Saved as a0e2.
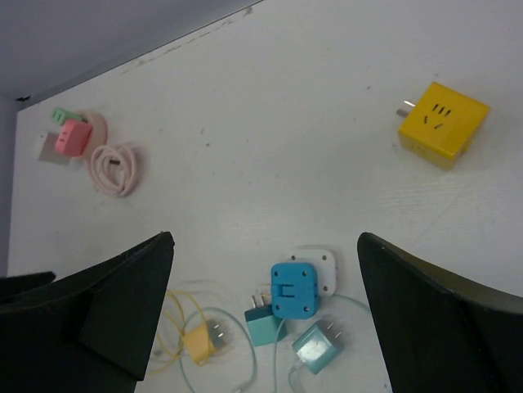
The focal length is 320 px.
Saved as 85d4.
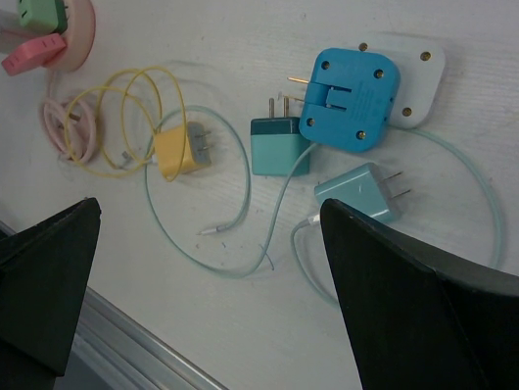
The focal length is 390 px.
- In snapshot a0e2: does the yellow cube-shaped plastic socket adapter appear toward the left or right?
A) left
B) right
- B)
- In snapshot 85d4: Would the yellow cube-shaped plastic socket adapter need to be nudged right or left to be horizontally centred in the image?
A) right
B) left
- A)
